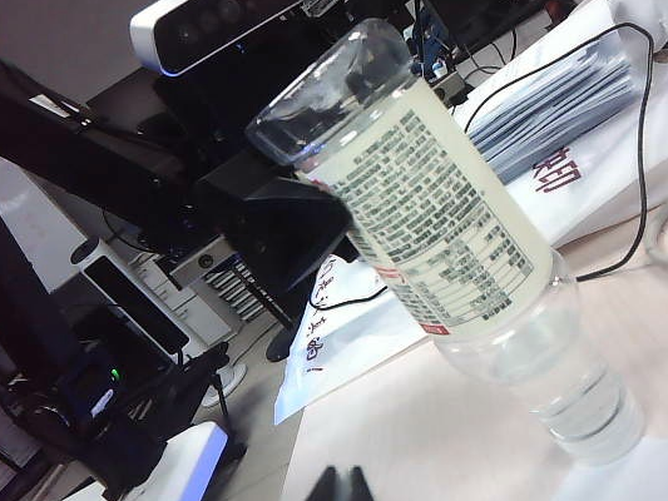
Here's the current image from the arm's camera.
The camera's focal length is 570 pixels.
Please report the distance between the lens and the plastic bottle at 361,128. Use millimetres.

Estimated at 175 mm.

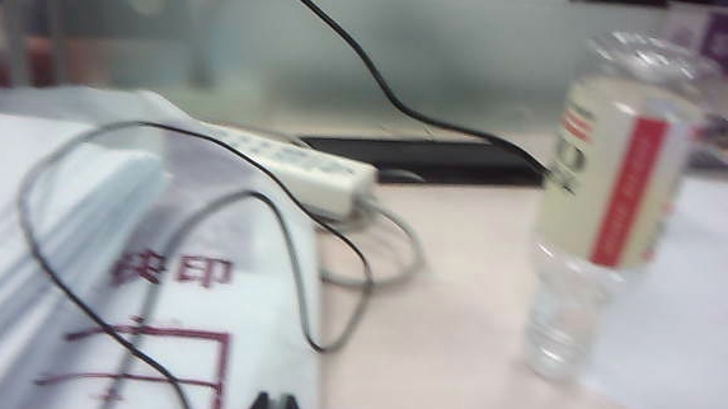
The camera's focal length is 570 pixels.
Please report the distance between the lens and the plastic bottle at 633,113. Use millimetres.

Estimated at 273 mm.

